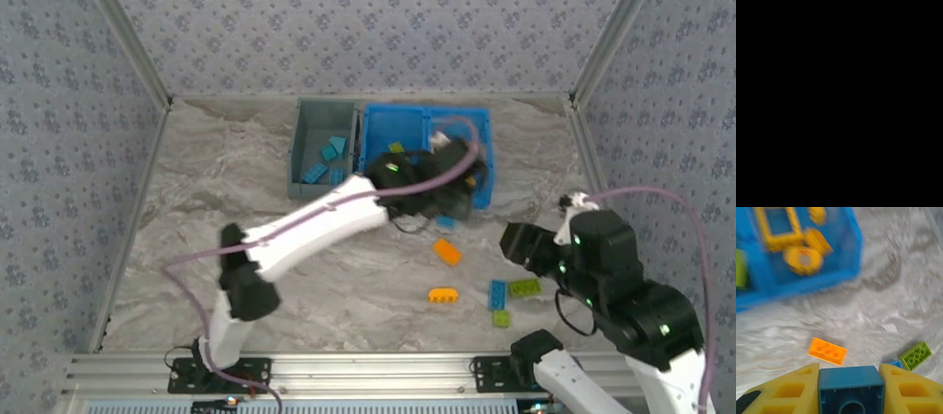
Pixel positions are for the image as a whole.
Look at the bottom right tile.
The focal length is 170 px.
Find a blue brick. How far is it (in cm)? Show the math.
Location: (850, 392)
Edge pixels: (818, 389), (884, 389)
Size in the image = 884 − 818 = 66 px
Physical size ≈ 2.9 cm
Depth = focal length × physical size ÷ size in the image = 170 × 2.9 ÷ 66 = 7.5 cm
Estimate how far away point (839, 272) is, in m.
0.294
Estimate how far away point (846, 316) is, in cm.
34.2
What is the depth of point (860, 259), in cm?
28.1
